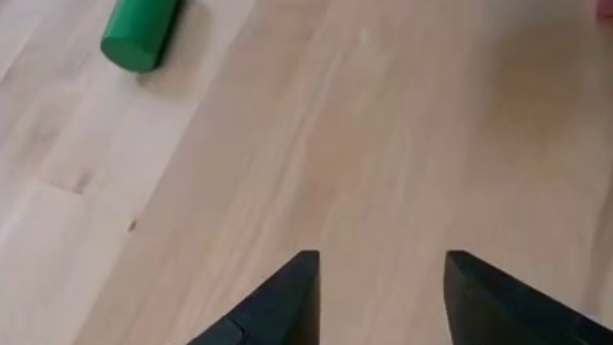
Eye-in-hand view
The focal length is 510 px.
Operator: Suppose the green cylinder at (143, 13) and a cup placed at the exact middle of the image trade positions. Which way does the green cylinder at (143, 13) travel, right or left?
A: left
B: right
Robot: B: right
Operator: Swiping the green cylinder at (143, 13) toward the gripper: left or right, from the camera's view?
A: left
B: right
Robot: B: right
